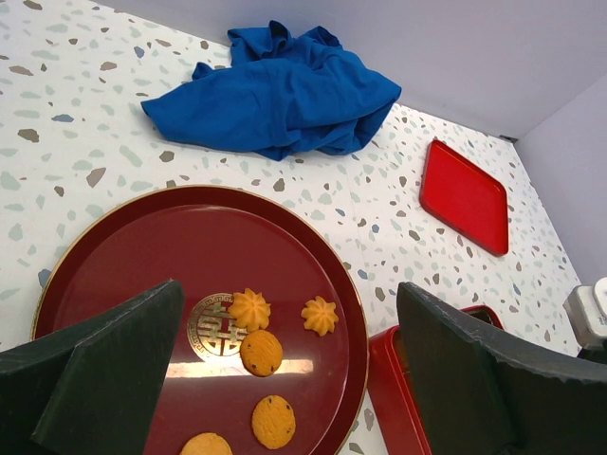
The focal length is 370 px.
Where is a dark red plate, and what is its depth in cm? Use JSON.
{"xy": [222, 241], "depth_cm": 40.3}
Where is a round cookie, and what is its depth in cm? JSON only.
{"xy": [272, 421], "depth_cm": 32.8}
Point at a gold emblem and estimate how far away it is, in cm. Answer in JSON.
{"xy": [213, 334], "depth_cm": 35.0}
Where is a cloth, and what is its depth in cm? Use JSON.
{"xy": [291, 95], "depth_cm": 45.8}
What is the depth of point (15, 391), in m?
0.06
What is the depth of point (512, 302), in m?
0.58
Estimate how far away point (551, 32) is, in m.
0.66
